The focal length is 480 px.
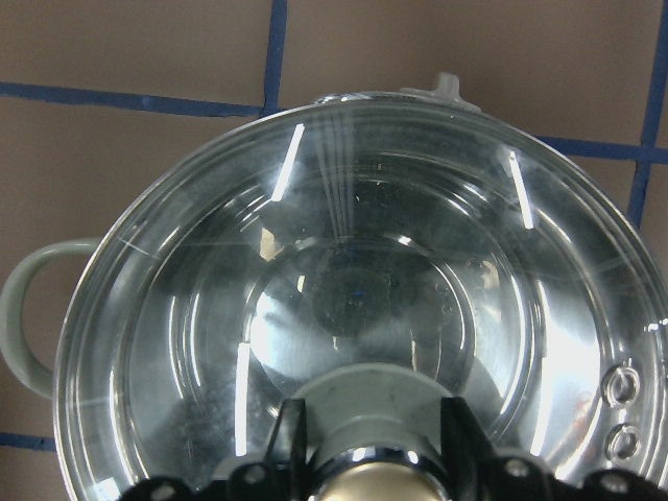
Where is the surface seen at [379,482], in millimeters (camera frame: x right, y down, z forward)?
(10, 59, 120)

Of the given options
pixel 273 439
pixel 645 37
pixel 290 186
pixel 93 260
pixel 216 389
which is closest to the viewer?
pixel 273 439

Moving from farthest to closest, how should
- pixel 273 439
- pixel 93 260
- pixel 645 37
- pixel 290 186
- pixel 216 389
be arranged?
pixel 645 37
pixel 216 389
pixel 290 186
pixel 93 260
pixel 273 439

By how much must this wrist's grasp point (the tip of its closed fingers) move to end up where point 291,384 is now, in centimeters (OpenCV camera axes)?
(-3.6, 1.0, 8.8)

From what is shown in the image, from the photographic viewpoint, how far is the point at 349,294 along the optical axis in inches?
9.78

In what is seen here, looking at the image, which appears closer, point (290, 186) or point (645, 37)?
point (290, 186)

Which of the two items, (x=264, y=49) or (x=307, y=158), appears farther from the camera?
(x=264, y=49)

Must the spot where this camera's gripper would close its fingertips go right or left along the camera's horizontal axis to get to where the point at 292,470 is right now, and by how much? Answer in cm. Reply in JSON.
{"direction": "left", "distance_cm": 2.3}

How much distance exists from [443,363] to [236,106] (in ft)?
0.652

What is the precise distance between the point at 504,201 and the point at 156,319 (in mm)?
157

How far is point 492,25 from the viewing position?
0.298 m

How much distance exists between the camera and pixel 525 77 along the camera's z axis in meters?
0.301

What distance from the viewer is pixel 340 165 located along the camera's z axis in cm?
20.2

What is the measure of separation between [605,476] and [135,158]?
299mm

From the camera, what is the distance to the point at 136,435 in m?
0.202

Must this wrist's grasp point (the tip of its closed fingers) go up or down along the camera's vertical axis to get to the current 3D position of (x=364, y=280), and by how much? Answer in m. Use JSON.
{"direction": "up", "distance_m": 0.044}

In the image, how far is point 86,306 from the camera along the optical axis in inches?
7.23

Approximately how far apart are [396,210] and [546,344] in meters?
0.093

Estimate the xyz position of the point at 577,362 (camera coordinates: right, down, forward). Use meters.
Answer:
(0.104, 0.050, 0.210)

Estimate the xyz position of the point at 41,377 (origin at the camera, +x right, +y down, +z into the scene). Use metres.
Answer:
(-0.126, 0.055, 0.203)

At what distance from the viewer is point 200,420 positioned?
222mm

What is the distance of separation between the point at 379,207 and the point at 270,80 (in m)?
0.133

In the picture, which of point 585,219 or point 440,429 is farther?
point 585,219

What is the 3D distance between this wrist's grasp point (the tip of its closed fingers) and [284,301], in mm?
97

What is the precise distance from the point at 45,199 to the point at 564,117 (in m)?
0.337

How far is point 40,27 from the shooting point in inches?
11.84

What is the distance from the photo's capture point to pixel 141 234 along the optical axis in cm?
18.7
